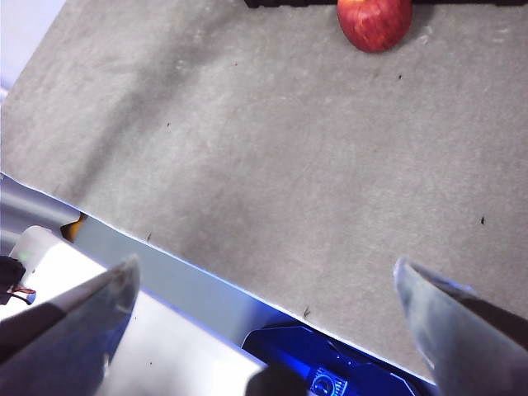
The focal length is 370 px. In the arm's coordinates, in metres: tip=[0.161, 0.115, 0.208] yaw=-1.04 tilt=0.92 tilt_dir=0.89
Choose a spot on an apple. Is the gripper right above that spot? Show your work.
Apple: pixel (374, 25)
Where the gripper would land: (371, 335)
Gap right in the picture ≈ 0.043 m
Gap up in the picture ≈ 0.263 m
Picture right, in the arm's axes = (cos(yaw), sin(yaw)) = (cos(-1.04), sin(-1.04)) = (0.506, -0.862)
Picture up, in the arm's axes = (-sin(yaw), cos(yaw)) = (0.862, 0.506)
Move = gap right · picture right + gap up · picture up = 0.043 · (0.506, -0.862) + 0.263 · (0.862, 0.506) = (0.248, 0.096) m
Goal = tip + move = (0.161, 0.115) + (0.248, 0.096) = (0.409, 0.211) m
Length of the move = √(0.248² + 0.096²) = 0.266 m
Lined up (within 0.02 m)? 0.266 ≥ 0.02, so no
